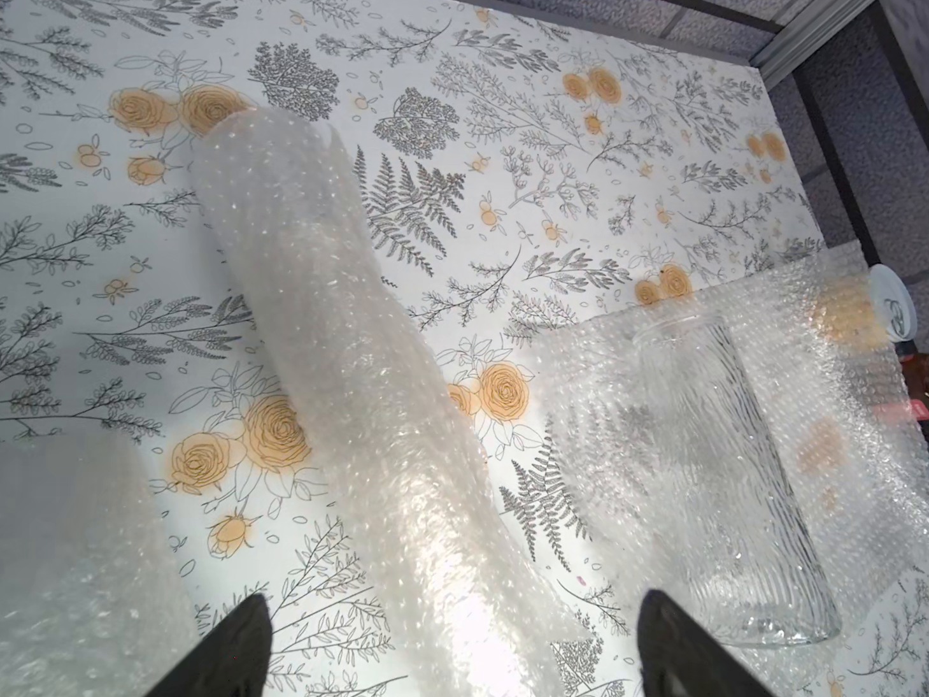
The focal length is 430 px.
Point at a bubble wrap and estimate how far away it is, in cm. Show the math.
Location: (474, 613)
Endpoints: (315, 463), (449, 399)
Apparent span = sqrt((449 - 315)^2 + (463 - 399)^2) = 148 px
Actual span: about 7.2 cm
Depth = focal length * actual span / apparent span = 430 * 7.2 / 148 = 20.9 cm
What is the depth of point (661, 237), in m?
0.406
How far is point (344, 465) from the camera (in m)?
0.199
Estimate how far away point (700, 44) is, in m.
0.542
